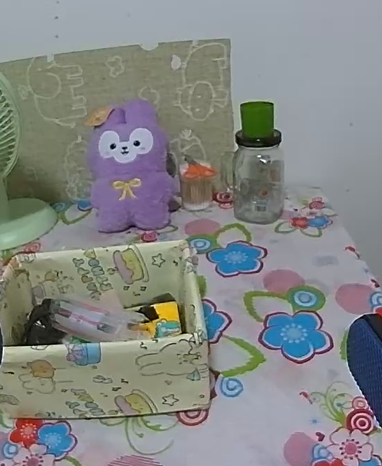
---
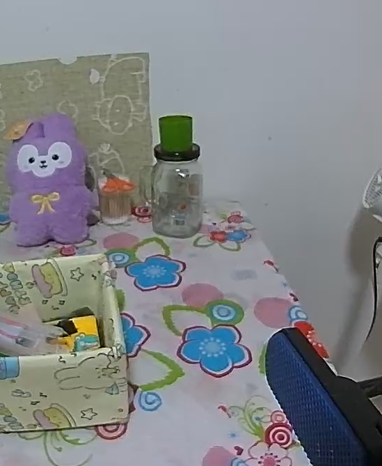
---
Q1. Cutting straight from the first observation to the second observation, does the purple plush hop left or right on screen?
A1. Left.

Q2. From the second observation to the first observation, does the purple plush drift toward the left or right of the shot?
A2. Right.

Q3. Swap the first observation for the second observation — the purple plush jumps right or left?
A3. Left.

